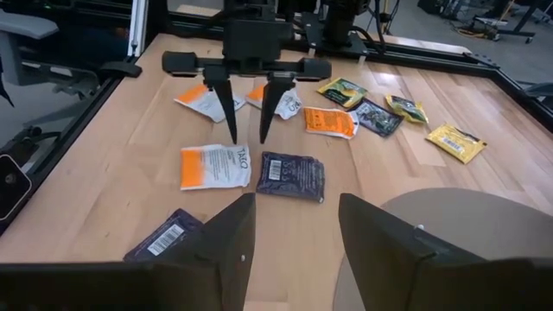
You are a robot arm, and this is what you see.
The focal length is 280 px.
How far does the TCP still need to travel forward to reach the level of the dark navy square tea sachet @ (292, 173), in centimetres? 20.0
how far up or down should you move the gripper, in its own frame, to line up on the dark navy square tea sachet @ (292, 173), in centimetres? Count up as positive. -7.5
